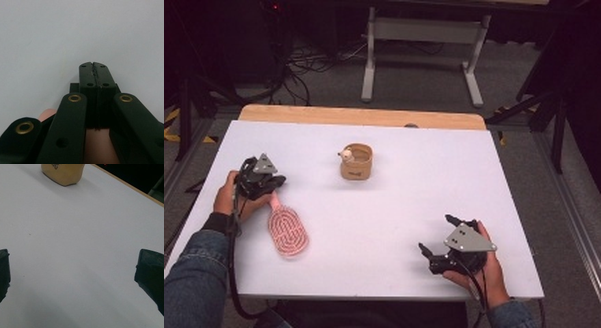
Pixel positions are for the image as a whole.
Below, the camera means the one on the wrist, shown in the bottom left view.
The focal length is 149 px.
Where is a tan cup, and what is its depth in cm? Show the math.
Pixel: (63, 172)
Opposite edges: (45, 175), (81, 175)
Span in the image = 81 - 45 = 36 px
Real span ≈ 7.2 cm
Distance = focal length · real span / span in the image = 149 · 7.2 / 36 = 29.8 cm
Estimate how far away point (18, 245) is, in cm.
16.3
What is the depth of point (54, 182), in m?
0.296
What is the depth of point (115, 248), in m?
0.205
